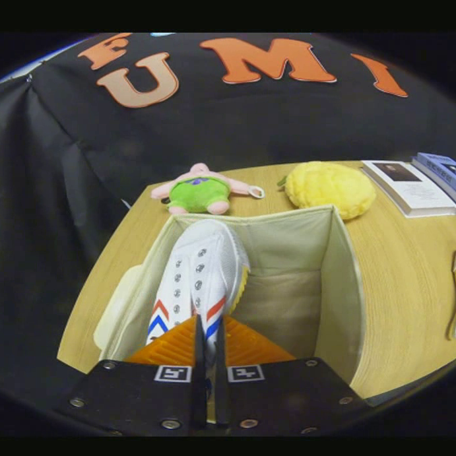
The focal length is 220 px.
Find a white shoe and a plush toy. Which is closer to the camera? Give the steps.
White shoe: at (206, 273), depth: about 14.8 cm
Plush toy: at (200, 189), depth: about 43.4 cm
Compare the depths: 14.8 < 43.4
Closer: white shoe
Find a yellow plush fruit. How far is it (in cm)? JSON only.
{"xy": [323, 183], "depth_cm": 31.9}
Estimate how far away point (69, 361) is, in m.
0.272
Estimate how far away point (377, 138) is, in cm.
47.6
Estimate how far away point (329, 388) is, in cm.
5.0
